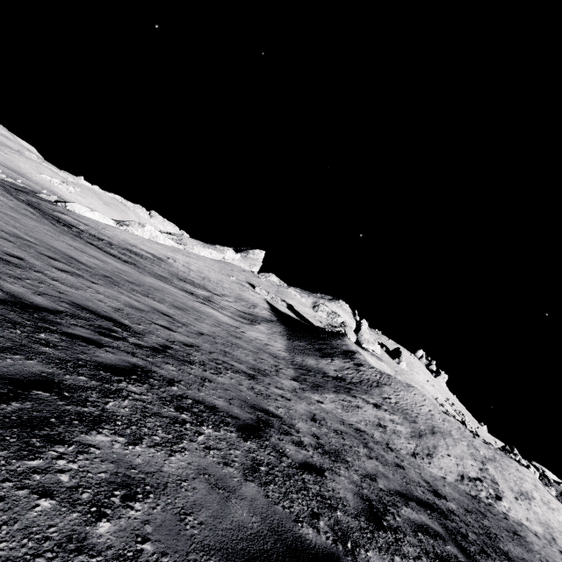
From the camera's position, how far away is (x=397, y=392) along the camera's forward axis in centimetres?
1831

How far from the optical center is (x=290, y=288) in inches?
2119

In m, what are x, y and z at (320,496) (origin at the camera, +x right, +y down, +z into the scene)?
(0.52, 2.82, 3.68)

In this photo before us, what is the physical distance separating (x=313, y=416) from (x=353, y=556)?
572cm

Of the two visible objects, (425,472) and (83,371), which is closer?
(83,371)

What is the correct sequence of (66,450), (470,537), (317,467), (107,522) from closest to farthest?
(107,522) → (66,450) → (317,467) → (470,537)

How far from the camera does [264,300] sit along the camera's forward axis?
37.0 metres

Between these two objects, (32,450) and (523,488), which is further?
(523,488)

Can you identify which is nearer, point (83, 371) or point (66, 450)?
point (66, 450)

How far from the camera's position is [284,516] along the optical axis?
276 cm

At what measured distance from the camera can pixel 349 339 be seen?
2605 centimetres

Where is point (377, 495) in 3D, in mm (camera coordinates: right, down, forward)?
(1719, 3838, 5023)

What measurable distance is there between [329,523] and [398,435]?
10880 mm

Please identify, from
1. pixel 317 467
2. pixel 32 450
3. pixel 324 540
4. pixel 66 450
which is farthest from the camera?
pixel 317 467

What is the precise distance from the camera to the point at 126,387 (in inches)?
137

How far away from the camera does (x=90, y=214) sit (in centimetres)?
2855

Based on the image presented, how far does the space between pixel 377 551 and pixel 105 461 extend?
10.1 ft

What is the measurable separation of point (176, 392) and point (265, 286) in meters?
41.1

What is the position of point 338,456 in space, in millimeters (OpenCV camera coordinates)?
(1264, 3850, 6176)

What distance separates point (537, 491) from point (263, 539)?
20960mm

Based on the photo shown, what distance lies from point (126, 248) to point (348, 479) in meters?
23.3

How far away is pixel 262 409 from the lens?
6254 millimetres

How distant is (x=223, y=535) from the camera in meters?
2.09
